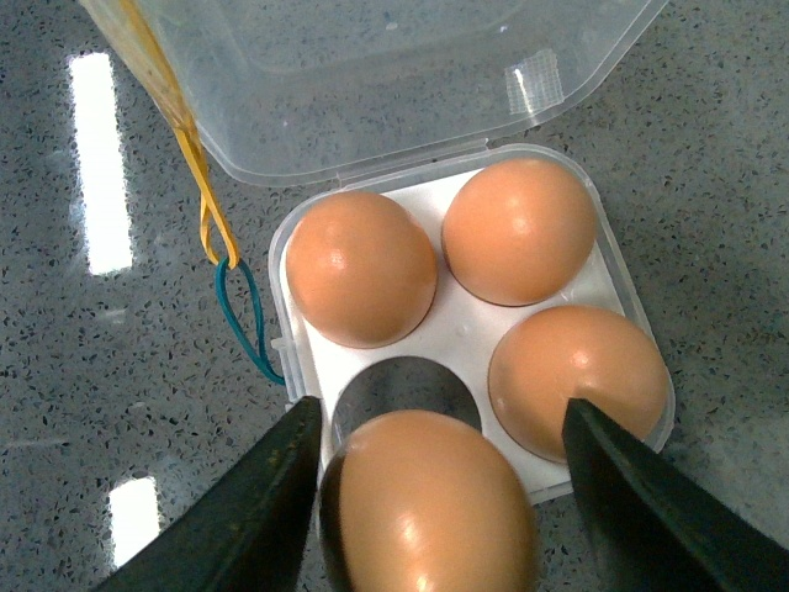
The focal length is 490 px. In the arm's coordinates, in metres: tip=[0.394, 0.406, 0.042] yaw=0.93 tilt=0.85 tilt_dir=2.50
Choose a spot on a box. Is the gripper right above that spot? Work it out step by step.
Box: pixel (462, 331)
Going straight down, the gripper lands at: (433, 412)
Gap right in the picture ≈ 0.012 m
Gap up in the picture ≈ 0.027 m
Picture right, in the arm's axes = (cos(yaw), sin(yaw)) = (cos(0.93), sin(0.93)) = (0.598, 0.802)
Picture up, in the arm's axes = (-sin(yaw), cos(yaw)) = (-0.802, 0.598)
Move = gap right × picture right + gap up × picture up = 0.012 × (0.598, 0.802) + 0.027 × (-0.802, 0.598) = (-0.014, 0.026) m
Target = tip + move = (0.394, 0.406) + (-0.014, 0.026) = (0.380, 0.432) m
Length of the move = √((-0.014)² + 0.026²) = 0.030 m
Lined up (within 0.02 m)? 0.030 ≥ 0.02, so no
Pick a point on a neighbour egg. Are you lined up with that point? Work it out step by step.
Neighbour egg: pixel (578, 381)
Going straight down, the gripper lands at: (433, 412)
Gap right in the picture ≈ 0.035 m
Gap up in the picture ≈ 0.009 m
Picture right, in the arm's axes = (cos(yaw), sin(yaw)) = (cos(0.93), sin(0.93)) = (0.598, 0.802)
Picture up, in the arm's axes = (-sin(yaw), cos(yaw)) = (-0.802, 0.598)
Move = gap right × picture right + gap up × picture up = 0.035 × (0.598, 0.802) + 0.009 × (-0.802, 0.598) = (0.014, 0.033) m
Target = tip + move = (0.394, 0.406) + (0.014, 0.033) = (0.408, 0.439) m
Length of the move = √(0.014² + 0.033²) = 0.036 m
Lined up (within 0.02 m)? 0.036 ≥ 0.02, so no
